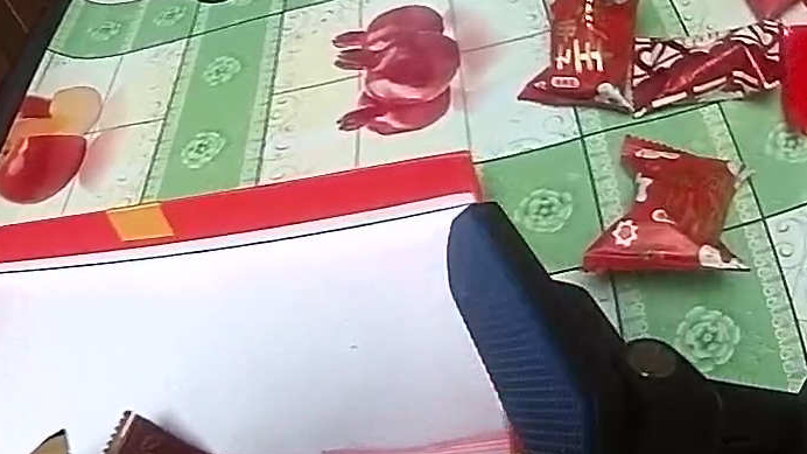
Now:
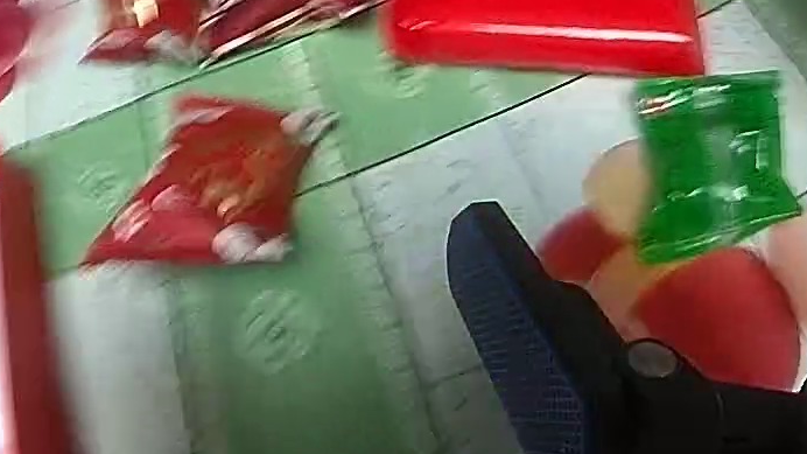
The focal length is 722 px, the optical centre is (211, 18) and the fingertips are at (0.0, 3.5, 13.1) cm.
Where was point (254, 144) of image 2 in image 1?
[712, 183]
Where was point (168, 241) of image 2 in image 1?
[661, 254]
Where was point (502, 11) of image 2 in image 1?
out of view
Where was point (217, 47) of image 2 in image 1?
[652, 101]
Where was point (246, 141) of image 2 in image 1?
[706, 180]
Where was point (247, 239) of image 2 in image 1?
[718, 259]
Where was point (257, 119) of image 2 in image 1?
[707, 164]
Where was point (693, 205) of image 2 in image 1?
out of view
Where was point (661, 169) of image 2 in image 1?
out of view
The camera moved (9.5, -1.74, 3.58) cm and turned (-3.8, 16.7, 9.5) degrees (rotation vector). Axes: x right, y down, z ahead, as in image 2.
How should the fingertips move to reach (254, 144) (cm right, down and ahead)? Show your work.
In image 1: (712, 183)
Lens distortion: too large to triangulate
Depth ≈ 19.6 cm
Right of the camera = (x - centre x) · depth / focal length = (254 - 211) · 19.6 / 722 = 1.2 cm
Down from the camera = (y - centre y) · depth / focal length = (144 - 18) · 19.6 / 722 = 3.4 cm
From the fingertips = (right, down, depth) - fingertips = (1.2, 3.4, 19.6) - (0.0, 3.5, 13.1) = (1.2, -0.1, 6.5) cm
Between the fingers? no
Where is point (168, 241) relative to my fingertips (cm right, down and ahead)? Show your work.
In image 1: (661, 254)
Lens distortion: too large to triangulate
Depth ≈ 17.2 cm
Right of the camera ≈ -1.1 cm
Down from the camera ≈ 5.5 cm
From the fingertips = (right, down, depth) - fingertips = (-1.1, 5.5, 17.2) - (0.0, 3.5, 13.1) = (-1.1, 2.0, 4.1) cm
Between the fingers? no
